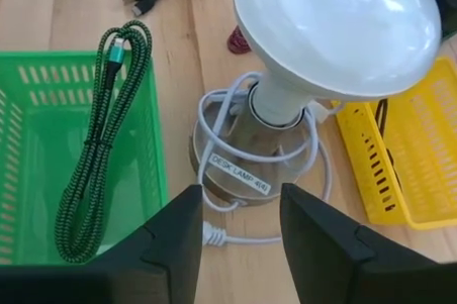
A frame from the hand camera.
left or right of the gripper, the green basket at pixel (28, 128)?
Answer: left
Determine the lateral and vertical displacement of the end effector required to align it with the white desk lamp in the gripper's frame. (Unit: cm)
Answer: right by 4; up by 6
With 2 centimeters more along my pointing direction, would I still be short of the white desk lamp? (yes/no)
Answer: Yes
how far do I still have to push forward to be even with the green basket
(Unit: cm) Number only.
Answer: 14
